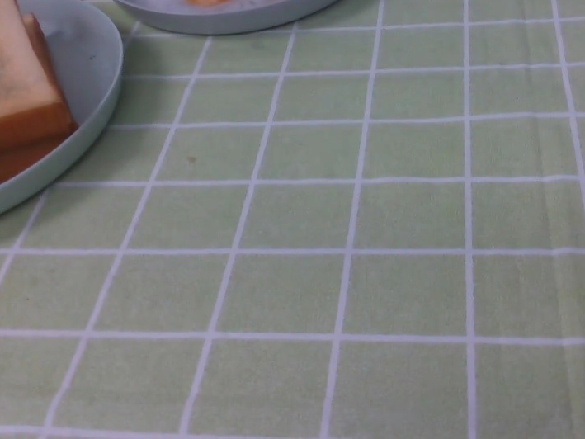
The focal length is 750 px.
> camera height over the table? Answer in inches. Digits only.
9.3
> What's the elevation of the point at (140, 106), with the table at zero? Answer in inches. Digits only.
0.0
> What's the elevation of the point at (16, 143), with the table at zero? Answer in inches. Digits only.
1.0
